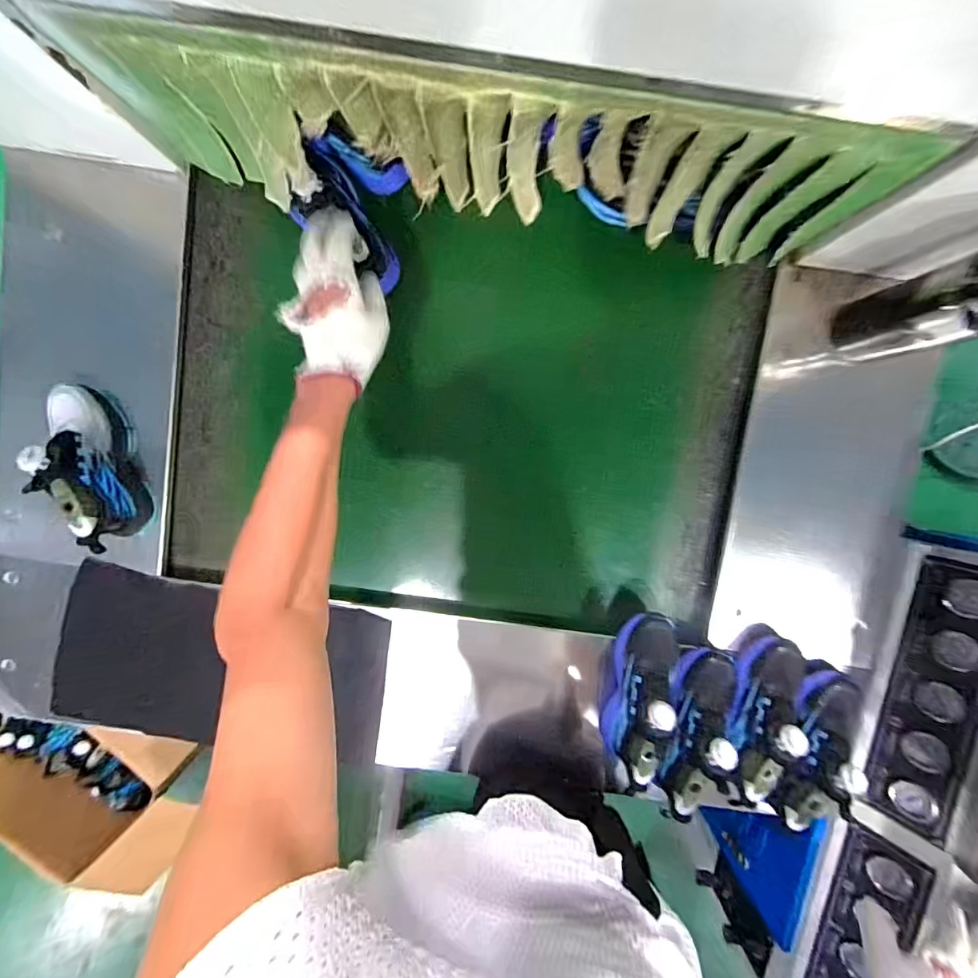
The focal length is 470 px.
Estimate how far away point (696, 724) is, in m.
0.555
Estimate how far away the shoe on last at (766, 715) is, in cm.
60.1
